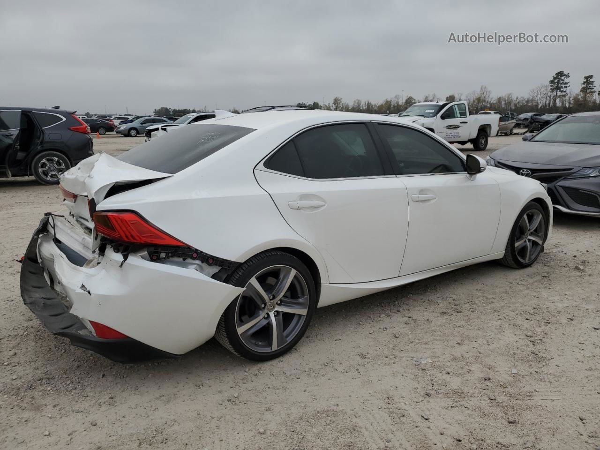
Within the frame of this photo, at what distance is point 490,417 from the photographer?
8.54ft

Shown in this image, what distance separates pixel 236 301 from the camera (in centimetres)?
285

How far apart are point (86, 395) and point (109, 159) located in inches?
61.5

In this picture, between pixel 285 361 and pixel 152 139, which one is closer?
pixel 285 361

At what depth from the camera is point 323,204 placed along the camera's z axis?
3.20m

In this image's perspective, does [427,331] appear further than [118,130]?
No

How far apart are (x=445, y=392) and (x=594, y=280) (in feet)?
8.83

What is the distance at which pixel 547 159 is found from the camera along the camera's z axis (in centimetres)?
691

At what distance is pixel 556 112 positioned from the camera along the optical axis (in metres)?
59.7

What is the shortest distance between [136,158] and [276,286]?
1.37 metres

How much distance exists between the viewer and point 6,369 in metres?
3.04

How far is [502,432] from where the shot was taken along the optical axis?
2.49 meters

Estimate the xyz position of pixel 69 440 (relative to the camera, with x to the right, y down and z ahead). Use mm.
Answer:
(-1150, 1075, 2426)

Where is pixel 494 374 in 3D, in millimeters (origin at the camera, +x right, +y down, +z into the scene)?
(1209, 927, 3023)

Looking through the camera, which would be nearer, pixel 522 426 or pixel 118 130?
pixel 522 426

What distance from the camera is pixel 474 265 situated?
505 centimetres

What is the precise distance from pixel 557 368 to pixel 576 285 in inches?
68.1

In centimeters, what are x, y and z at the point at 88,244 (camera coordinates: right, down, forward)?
(-132, 12, 304)

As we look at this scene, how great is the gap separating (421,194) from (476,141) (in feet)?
53.3

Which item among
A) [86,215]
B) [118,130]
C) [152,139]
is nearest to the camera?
[86,215]

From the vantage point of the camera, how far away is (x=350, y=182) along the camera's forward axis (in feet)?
11.2

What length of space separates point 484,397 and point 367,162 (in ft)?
5.73

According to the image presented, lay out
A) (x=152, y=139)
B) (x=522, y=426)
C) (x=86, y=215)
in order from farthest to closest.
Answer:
(x=152, y=139), (x=86, y=215), (x=522, y=426)
